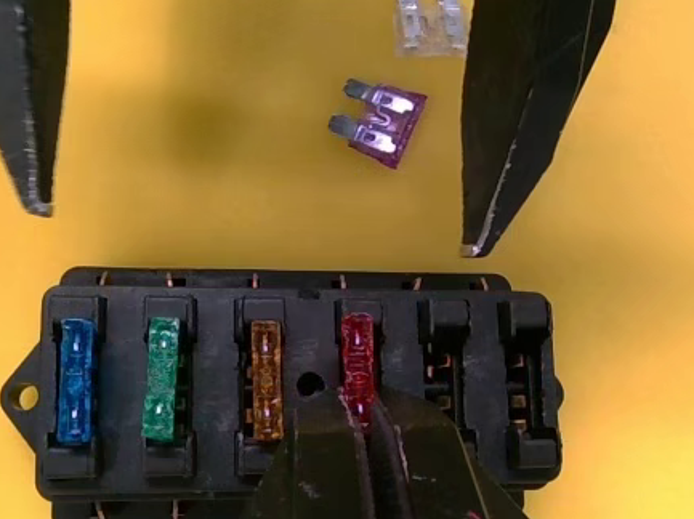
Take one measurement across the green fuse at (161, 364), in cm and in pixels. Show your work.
Actual span ≈ 2.0 cm
Edge pixels: (157, 441), (164, 318)
Span in pixels = √((164 − 157)² + (441 − 318)²) = 123 px
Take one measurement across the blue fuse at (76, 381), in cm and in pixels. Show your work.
Actual span ≈ 2.0 cm
Edge pixels: (74, 444), (78, 320)
Span in pixels = √((78 − 74)² + (444 − 320)²) = 124 px
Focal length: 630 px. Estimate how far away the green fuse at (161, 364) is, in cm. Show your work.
Depth = focal length × actual span / span in pixels = 630 × 2.0 / 123 = 10.2 cm
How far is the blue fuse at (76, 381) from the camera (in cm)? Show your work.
Depth = focal length × actual span / span in pixels = 630 × 2.0 / 124 = 10.2 cm
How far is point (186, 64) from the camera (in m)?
0.144
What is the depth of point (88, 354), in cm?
10.1
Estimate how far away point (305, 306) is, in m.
0.111
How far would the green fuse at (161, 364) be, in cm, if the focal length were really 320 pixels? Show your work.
Depth = focal length × actual span / span in pixels = 320 × 2.0 / 123 = 5.2 cm
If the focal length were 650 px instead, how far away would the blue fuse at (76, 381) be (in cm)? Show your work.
Depth = focal length × actual span / span in pixels = 650 × 2.0 / 124 = 10.5 cm
